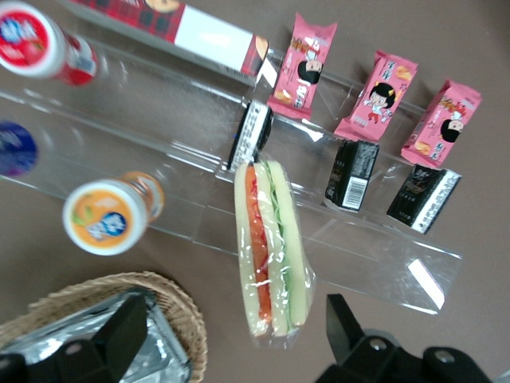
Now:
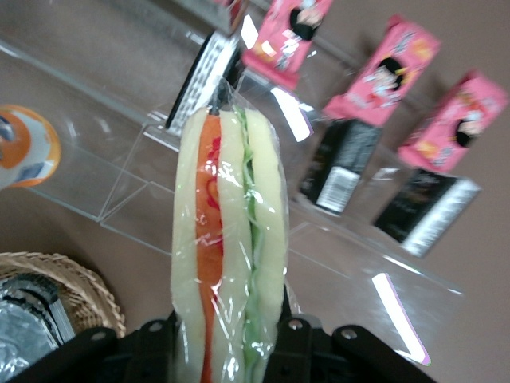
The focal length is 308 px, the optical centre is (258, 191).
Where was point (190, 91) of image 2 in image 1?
[241, 142]
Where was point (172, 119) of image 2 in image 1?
[231, 162]
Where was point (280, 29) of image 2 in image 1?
[293, 79]
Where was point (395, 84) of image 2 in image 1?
[386, 104]
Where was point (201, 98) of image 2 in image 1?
[249, 146]
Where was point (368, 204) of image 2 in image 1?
[383, 197]
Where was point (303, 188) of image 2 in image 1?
[328, 195]
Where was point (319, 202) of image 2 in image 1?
[342, 204]
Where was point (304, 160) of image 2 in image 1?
[325, 174]
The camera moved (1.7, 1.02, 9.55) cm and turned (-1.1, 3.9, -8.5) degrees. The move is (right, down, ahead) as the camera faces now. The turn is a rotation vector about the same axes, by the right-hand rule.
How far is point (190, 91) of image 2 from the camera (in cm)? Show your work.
In image 1: (241, 142)
Lens distortion: small
Without the rotation = (241, 142) rotated by (1.1, -3.9, 8.5) degrees = (228, 132)
Disparity in y = 132 - 91 = 41 px
Pixels from centre = 132 - 191 = -59 px
Depth = (focal length * move down - pixels from centre * move ahead) / disparity = (308 * 1.02 - (-59) * 9.55) / 41 = (314.16 - (-563.45)) / 41 = 877.61 / 41 = 21.4 cm
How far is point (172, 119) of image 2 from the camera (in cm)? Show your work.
In image 1: (231, 162)
Lens distortion: small
Without the rotation = (231, 162) rotated by (1.1, -3.9, 8.5) degrees = (215, 151)
Disparity in x = 215 - 172 = 43 px
Pixels from centre = 215 - 258 = -43 px
Depth = (focal length * move right - pixels from centre * move ahead) / disparity = (308 * 1.7 - (-43) * 9.55) / 43 = (523.6 - (-410.65)) / 43 = 934.25 / 43 = 21.7 cm
